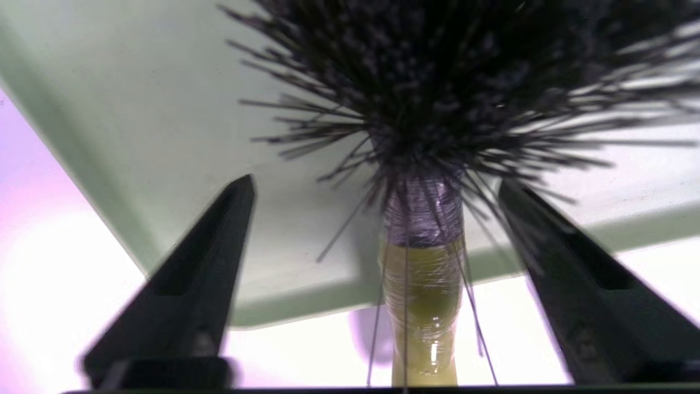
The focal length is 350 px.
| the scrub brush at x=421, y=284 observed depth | 11.3 cm |
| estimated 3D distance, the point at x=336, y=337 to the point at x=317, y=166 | 9.5 cm |
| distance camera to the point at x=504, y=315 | 16.8 cm |
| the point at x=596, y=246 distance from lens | 8.6 cm |
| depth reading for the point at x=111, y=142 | 13.3 cm |
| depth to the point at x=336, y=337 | 18.0 cm |
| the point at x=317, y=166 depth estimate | 13.5 cm |
